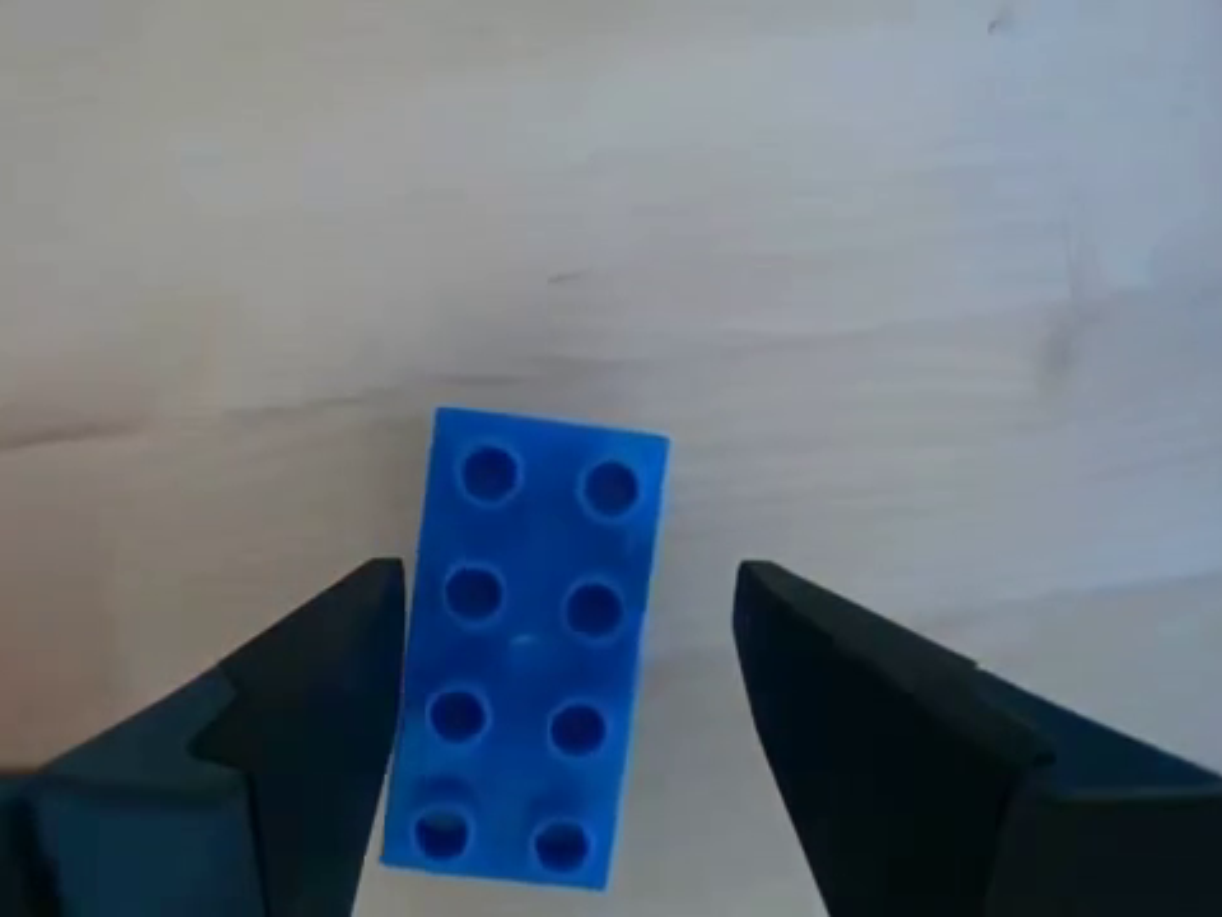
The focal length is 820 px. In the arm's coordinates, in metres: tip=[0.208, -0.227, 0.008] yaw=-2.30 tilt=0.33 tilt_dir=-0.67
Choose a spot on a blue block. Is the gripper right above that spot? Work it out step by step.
Blue block: pixel (533, 648)
Going straight down, the gripper lands at: (582, 593)
Offset right in the image ≈ -0.007 m
Offset up in the image ≈ -0.006 m
Image right, in the arm's axes = (cos(yaw), sin(yaw)) = (cos(-2.30), sin(-2.30)) = (-0.666, -0.746)
Image up, in the arm's axes = (-sin(yaw), cos(yaw)) = (0.746, -0.666)
Move = offset right * image right + offset up * image up = -0.007 * (-0.666, -0.746) + (-0.006) * (0.746, -0.666) = (0.000, 0.009) m
Target = tip + move = (0.208, -0.227) + (0.000, 0.009) = (0.208, -0.218) m
Length of the move = sqrt(0.000^2 + 0.009^2) = 0.009 m
Lined up (within 0.02 m)? 0.009 < 0.02, so yes
